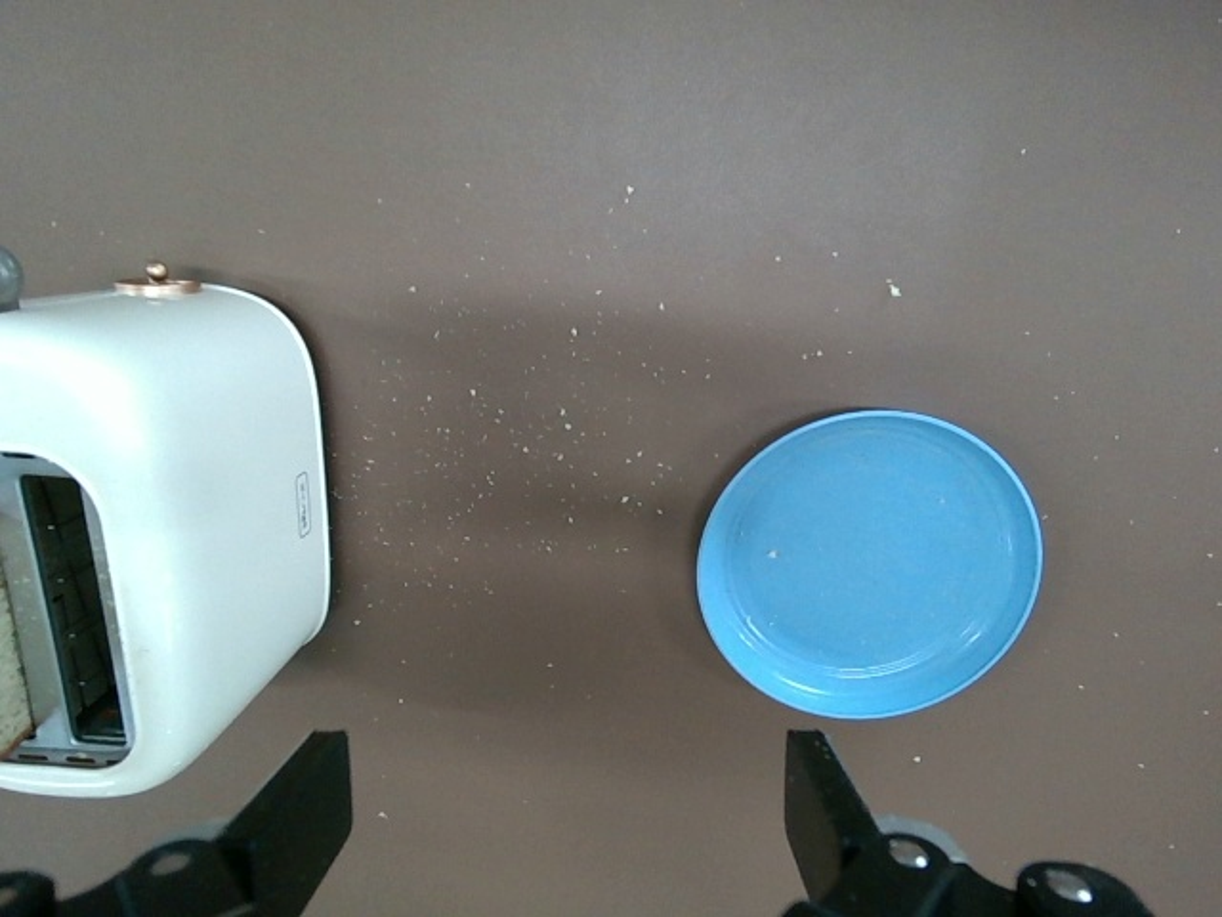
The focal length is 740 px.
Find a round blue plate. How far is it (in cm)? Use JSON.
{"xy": [871, 549], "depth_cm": 44.6}
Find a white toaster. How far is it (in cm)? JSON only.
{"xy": [167, 562], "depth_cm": 30.6}
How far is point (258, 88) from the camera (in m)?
0.391
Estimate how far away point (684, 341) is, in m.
0.420
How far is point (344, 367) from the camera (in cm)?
43.5
